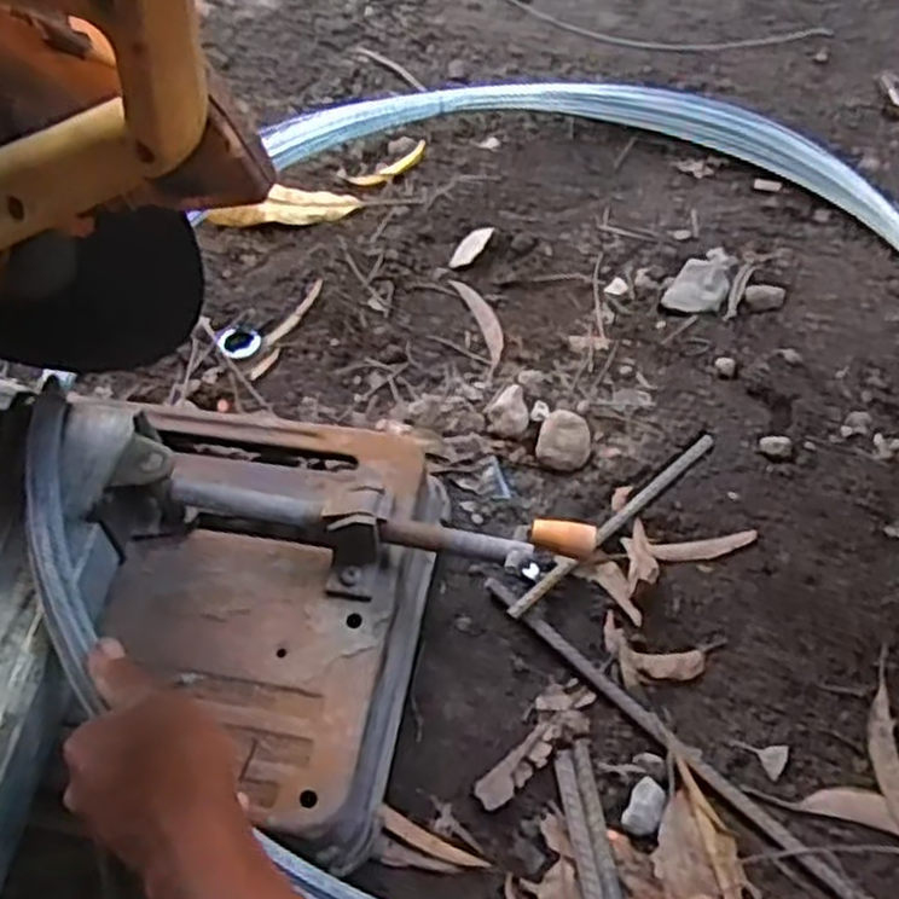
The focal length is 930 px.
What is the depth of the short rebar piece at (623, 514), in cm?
66.8
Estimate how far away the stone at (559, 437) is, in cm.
70.9
